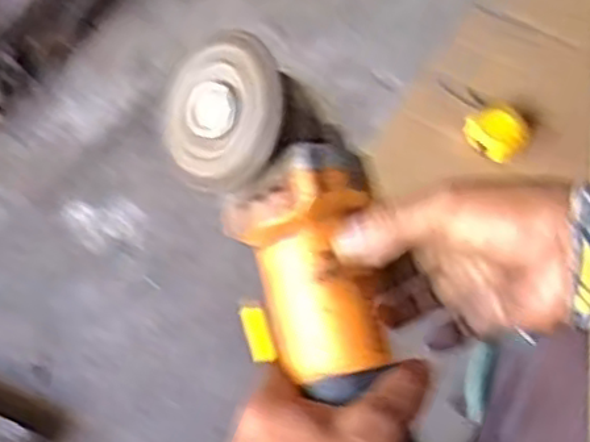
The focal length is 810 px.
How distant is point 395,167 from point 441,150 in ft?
0.21

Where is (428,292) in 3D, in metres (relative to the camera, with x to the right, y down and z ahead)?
(0.077, 0.041, 0.467)

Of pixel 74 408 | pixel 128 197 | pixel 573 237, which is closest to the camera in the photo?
pixel 573 237

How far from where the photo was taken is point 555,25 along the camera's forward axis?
43.90 inches

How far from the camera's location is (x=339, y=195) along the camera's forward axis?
1.403ft

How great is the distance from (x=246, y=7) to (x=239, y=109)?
72.6 cm

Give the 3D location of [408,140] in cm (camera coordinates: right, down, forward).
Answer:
(14.3, -10.2, 101.6)

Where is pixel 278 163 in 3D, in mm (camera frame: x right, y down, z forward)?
(-9, -30, 426)

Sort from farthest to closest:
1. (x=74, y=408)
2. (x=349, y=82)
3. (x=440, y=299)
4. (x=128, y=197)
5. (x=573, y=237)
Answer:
(x=349, y=82)
(x=128, y=197)
(x=74, y=408)
(x=440, y=299)
(x=573, y=237)

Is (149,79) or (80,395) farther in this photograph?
(149,79)

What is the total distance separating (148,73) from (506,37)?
49.1 cm

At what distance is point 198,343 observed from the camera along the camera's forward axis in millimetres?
889

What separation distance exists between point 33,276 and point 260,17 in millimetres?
460

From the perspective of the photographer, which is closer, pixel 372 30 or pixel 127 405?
pixel 127 405

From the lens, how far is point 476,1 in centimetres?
114.1

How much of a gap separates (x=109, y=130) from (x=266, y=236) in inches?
26.49

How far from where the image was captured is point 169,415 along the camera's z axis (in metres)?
0.85

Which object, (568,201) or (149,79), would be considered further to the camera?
(149,79)

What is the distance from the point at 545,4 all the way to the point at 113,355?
0.76 meters

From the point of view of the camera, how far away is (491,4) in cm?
114.0

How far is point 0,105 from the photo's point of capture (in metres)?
1.06

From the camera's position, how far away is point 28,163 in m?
1.02

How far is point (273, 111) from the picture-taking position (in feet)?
1.38
